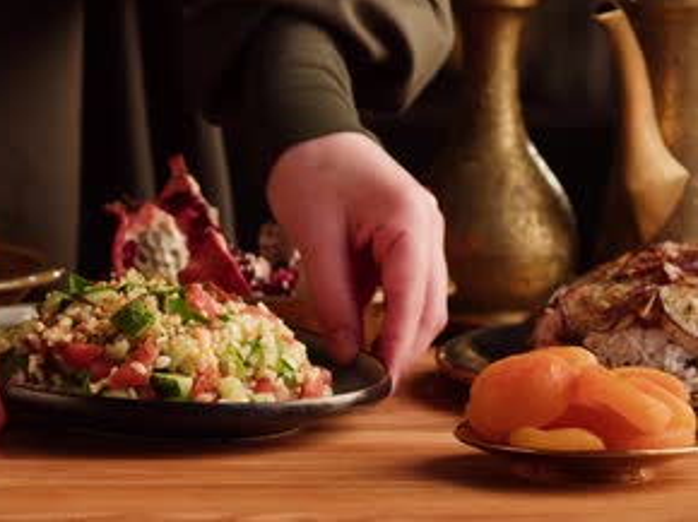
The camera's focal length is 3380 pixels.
Query: Which would the camera see as farther away: the black plate at (208, 414) or the brass vase at (497, 174)?
Result: the brass vase
Query: Where along the depth axis is the spot at pixel (121, 66), counting from the camera (feet)?
Result: ~8.3 ft
Query: Can you tell how far the spot at pixel (61, 224) is from the camera (feet)?
Result: ~8.4 ft
Query: At what distance from the camera does the spot at pixel (275, 395) appear (feet)?
Result: ~6.0 ft
Query: I'd like to know the distance between the brass vase at (497, 174) and the black plate at (208, 414). Measure in feet.
Result: ~1.6 ft
Query: Can you measure the spot at pixel (61, 224) to the spot at pixel (239, 58) (feet)?
Result: ~1.4 ft
Query: Check: the spot at pixel (239, 58) nearer than 10 ft to camera?
Result: yes
